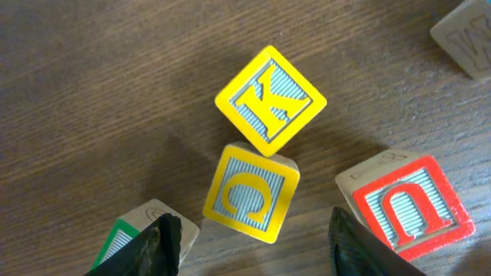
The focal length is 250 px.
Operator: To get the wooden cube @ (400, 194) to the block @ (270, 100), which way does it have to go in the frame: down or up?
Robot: up
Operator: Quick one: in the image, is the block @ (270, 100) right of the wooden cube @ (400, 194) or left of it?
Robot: left
